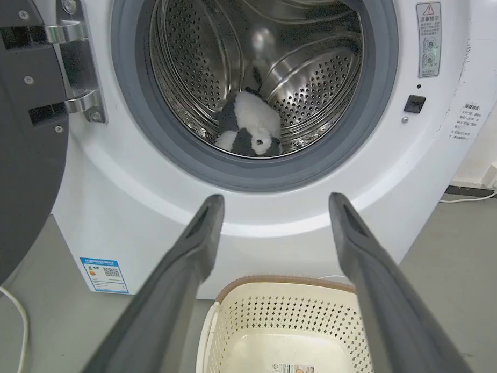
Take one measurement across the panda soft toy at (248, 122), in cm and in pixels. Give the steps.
Real size ≈ 14.2 cm
Endpoints: (218, 122), (280, 122)
Size in the image = 280 - 218 = 62 px
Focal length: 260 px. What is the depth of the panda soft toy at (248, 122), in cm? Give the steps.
Depth = focal length · real size / size in the image = 260 · 14.2 / 62 = 59.5 cm
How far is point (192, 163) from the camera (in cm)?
38.3
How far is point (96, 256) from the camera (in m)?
0.46
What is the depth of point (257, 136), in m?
0.55
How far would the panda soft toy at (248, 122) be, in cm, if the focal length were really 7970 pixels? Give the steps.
Depth = focal length · real size / size in the image = 7970 · 14.2 / 62 = 1825.4 cm
